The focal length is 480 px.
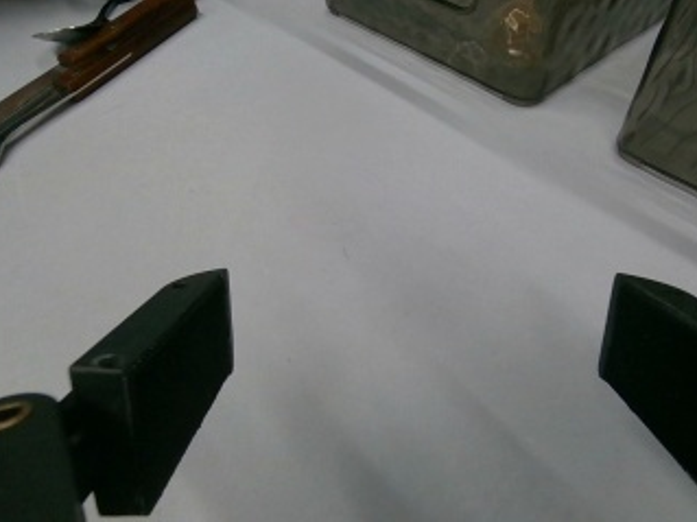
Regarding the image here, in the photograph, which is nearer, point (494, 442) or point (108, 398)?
point (108, 398)

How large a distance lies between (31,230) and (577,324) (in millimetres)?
202

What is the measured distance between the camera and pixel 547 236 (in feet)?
0.534

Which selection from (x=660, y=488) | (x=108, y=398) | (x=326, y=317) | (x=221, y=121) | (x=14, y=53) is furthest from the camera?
(x=14, y=53)

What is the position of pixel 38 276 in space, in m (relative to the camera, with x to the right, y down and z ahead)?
(-0.111, 0.005, 0.174)

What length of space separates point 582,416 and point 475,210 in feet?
0.259

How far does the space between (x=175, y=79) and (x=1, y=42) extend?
0.133 m

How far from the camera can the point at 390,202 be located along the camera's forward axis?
17.9cm

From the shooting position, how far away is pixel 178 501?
12.2 centimetres

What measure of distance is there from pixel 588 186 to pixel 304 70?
14.8 centimetres

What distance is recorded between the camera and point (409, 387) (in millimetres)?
134

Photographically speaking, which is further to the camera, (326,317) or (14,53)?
(14,53)

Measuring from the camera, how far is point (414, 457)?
0.402ft

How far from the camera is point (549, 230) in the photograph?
16.4 centimetres

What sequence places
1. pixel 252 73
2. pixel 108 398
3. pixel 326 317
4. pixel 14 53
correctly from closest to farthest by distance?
pixel 108 398, pixel 326 317, pixel 252 73, pixel 14 53

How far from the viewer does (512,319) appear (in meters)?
0.144

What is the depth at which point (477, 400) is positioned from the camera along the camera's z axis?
130 mm

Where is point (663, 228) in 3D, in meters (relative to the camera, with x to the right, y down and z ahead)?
(0.110, -0.011, 0.160)

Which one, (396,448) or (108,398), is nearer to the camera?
(108,398)

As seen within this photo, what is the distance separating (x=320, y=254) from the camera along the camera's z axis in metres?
0.167

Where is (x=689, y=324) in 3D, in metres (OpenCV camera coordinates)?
(0.054, 0.010, 0.073)

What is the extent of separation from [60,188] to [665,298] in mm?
218

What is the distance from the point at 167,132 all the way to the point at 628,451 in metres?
0.215
